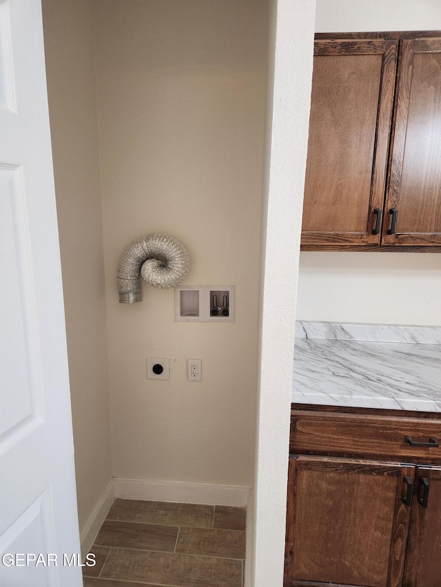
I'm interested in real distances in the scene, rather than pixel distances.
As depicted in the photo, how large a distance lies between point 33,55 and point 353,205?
1205 millimetres

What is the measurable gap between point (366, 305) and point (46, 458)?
1.56 meters

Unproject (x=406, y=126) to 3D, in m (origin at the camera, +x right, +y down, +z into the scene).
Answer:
(0.74, -0.66, 1.44)

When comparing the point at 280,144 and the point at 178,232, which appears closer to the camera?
the point at 280,144

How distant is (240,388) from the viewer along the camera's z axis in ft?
6.59

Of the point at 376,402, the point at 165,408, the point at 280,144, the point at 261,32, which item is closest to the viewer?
the point at 280,144

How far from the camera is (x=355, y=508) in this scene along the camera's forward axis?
133 centimetres

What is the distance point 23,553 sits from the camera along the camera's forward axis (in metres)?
0.93

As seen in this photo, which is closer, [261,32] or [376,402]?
[376,402]

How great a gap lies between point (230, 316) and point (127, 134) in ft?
3.51

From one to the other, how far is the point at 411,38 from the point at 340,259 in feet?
3.05

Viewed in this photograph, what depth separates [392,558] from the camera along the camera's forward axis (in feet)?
4.41

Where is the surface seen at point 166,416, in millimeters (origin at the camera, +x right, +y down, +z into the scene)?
(-308, 702, 2064)

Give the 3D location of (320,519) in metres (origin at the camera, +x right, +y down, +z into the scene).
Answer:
(0.37, 0.84, 1.35)

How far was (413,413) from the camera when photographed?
129cm

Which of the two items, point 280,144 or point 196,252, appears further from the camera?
point 196,252

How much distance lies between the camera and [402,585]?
4.49 feet

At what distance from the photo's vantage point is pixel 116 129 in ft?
6.01

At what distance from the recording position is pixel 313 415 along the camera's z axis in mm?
1307

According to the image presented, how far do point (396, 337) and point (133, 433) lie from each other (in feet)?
5.05

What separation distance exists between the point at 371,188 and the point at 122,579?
202 cm

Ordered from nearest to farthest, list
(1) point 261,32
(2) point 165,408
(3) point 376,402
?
(3) point 376,402 < (1) point 261,32 < (2) point 165,408

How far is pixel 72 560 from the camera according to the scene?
1127 mm
